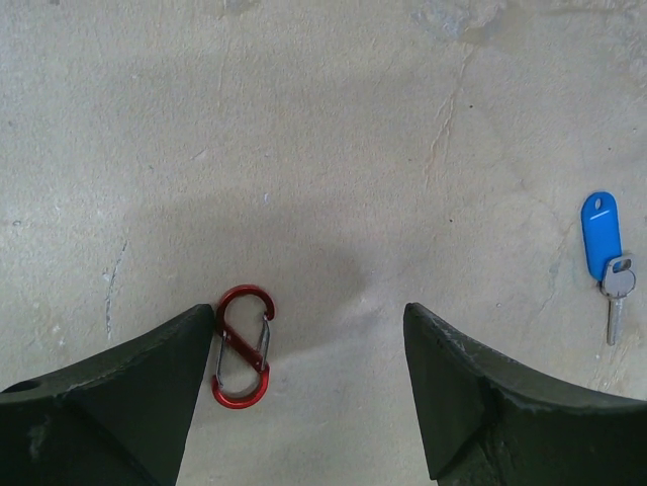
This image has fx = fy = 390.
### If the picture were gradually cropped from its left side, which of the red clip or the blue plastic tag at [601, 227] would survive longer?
the blue plastic tag

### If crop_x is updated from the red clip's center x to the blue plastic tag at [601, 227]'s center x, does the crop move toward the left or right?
right

